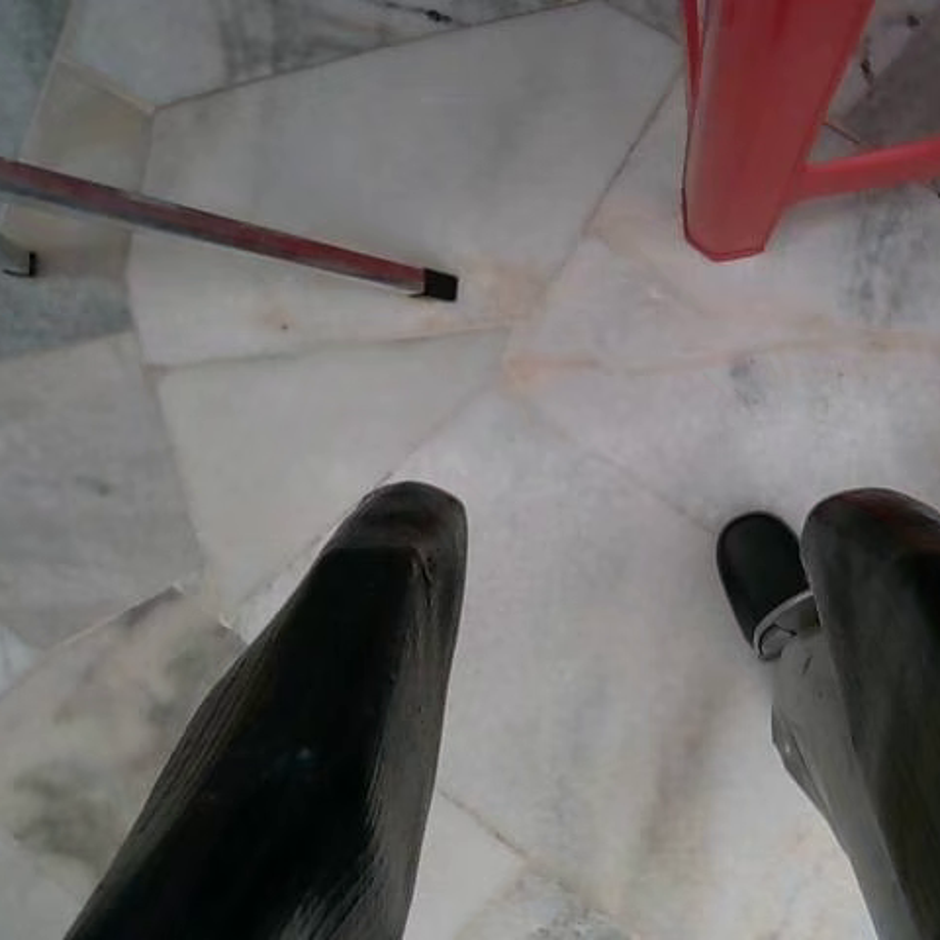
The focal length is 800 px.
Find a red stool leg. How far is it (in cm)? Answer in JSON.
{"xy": [776, 57], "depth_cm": 36.7}
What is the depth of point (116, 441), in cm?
72.2
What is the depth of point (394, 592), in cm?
7.1
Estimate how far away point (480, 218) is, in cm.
66.8
